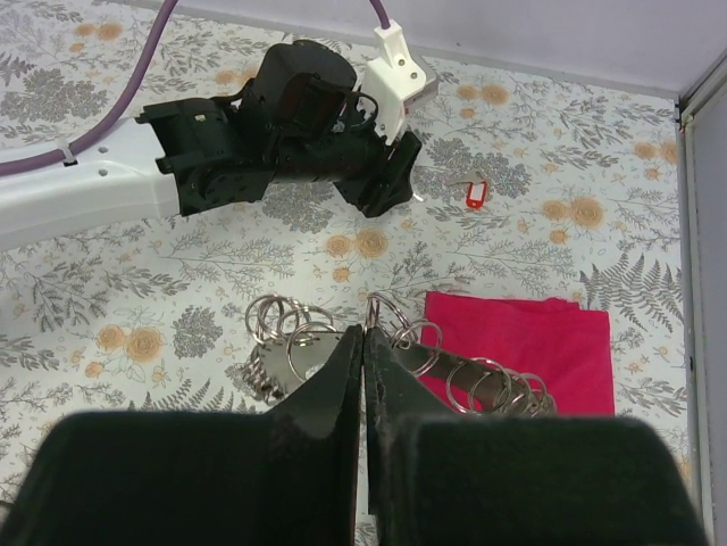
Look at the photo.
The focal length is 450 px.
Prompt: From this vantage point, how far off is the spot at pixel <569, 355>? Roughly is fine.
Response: 0.47m.

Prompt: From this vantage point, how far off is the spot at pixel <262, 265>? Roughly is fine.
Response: 0.54m.

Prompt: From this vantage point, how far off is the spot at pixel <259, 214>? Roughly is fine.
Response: 0.57m.

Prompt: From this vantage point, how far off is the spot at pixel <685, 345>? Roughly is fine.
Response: 0.50m.

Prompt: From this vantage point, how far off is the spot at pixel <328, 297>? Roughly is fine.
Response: 0.52m.

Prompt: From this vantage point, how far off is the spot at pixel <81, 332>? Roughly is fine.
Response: 0.51m.

